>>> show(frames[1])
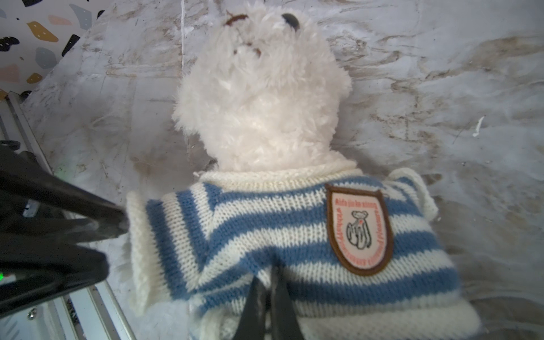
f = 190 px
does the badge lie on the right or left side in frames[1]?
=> right
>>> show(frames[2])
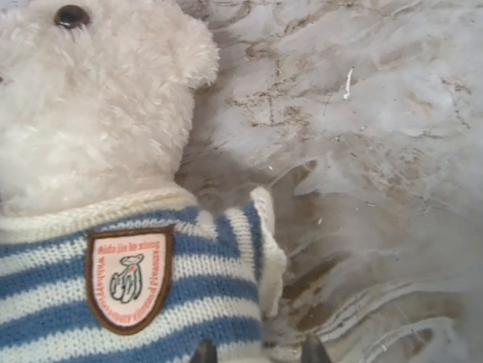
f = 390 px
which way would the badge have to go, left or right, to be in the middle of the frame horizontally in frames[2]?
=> right
